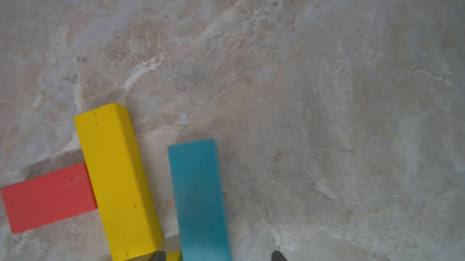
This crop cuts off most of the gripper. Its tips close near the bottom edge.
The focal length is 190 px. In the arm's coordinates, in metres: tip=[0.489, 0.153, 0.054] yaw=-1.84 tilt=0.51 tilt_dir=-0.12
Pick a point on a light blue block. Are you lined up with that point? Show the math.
Light blue block: pixel (193, 157)
Spot straight below the gripper: (219, 241)
Gap right in the image ≈ -0.016 m
Gap up in the image ≈ 0.048 m
Image right, in the arm's axes = (cos(yaw), sin(yaw)) = (cos(-1.84), sin(-1.84)) = (-0.266, -0.964)
Image up, in the arm's axes = (-sin(yaw), cos(yaw)) = (0.964, -0.266)
Move = gap right * image right + gap up * image up = -0.016 * (-0.266, -0.964) + 0.048 * (0.964, -0.266) = (0.051, 0.003) m
New position = tip + move = (0.489, 0.153) + (0.051, 0.003) = (0.540, 0.156) m
Length of the move = sqrt(0.051^2 + 0.003^2) = 0.051 m
Lined up (within 0.02 m)? 0.051 >= 0.02, so no
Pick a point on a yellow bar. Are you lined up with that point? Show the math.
Yellow bar: pixel (116, 171)
Spot straight below the gripper: (219, 241)
Gap right in the image ≈ -0.066 m
Gap up in the image ≈ 0.040 m
Image right, in the arm's axes = (cos(yaw), sin(yaw)) = (cos(-1.84), sin(-1.84)) = (-0.266, -0.964)
Image up, in the arm's axes = (-sin(yaw), cos(yaw)) = (0.964, -0.266)
Move = gap right * image right + gap up * image up = -0.066 * (-0.266, -0.964) + 0.040 * (0.964, -0.266) = (0.056, 0.053) m
New position = tip + move = (0.489, 0.153) + (0.056, 0.053) = (0.545, 0.206) m
Length of the move = sqrt(0.056^2 + 0.053^2) = 0.077 m
Lined up (within 0.02 m)? 0.077 >= 0.02, so no
